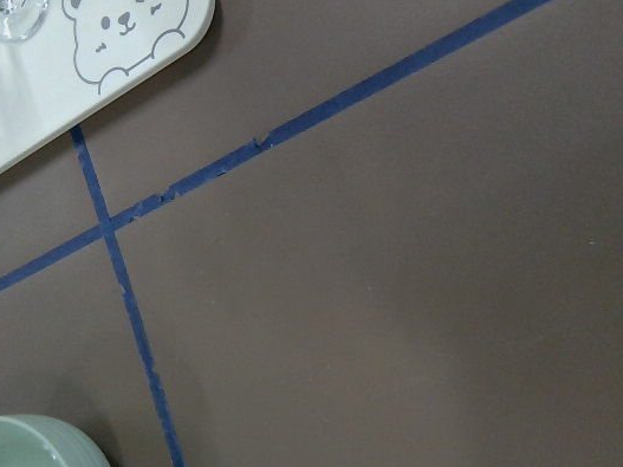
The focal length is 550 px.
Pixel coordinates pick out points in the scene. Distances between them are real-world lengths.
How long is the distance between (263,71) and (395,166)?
103 mm

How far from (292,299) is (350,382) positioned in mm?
58

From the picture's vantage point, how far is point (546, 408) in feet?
0.888

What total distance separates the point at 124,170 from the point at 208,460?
0.200 meters

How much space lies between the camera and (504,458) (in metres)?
0.278

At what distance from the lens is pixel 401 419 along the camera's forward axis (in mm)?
299

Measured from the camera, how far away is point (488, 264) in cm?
28.3

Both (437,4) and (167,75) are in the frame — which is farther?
(167,75)

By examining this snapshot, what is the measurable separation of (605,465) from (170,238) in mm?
277

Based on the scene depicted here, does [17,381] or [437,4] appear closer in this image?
[437,4]

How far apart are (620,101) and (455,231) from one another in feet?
0.321

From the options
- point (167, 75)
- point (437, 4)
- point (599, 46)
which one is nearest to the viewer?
point (599, 46)

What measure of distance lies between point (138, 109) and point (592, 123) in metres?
0.276

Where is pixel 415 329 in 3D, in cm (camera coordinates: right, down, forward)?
(5.7, 5.2, 29.7)

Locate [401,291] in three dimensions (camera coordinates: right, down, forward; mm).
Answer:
(49, 32, 300)

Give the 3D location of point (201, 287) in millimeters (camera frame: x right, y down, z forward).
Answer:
(-71, 35, 350)

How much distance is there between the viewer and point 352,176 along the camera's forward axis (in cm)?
31.2

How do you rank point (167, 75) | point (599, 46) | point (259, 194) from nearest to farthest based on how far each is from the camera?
point (599, 46) < point (259, 194) < point (167, 75)

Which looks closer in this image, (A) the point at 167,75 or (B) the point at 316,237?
(B) the point at 316,237

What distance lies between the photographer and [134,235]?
0.372m

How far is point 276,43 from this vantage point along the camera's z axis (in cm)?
33.3

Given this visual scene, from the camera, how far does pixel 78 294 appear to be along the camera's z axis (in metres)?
0.390

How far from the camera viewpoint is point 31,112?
16.09 inches
